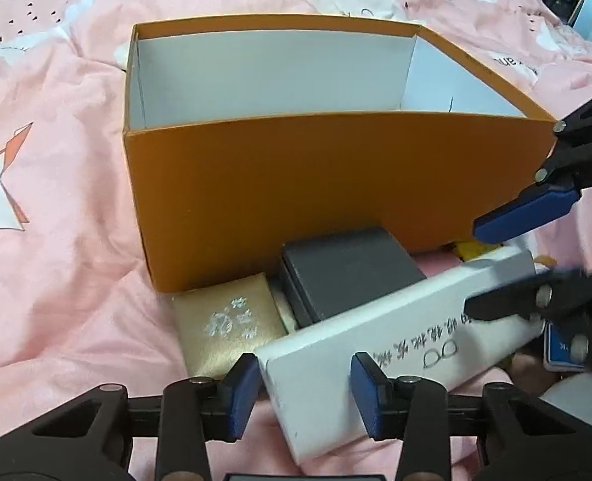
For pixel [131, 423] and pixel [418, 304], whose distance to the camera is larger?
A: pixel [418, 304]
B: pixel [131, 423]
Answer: A
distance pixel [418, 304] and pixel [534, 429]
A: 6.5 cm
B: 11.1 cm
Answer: B
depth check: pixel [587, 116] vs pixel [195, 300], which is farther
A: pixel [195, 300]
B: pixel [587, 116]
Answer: A
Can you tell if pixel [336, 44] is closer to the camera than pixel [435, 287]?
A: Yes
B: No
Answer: B
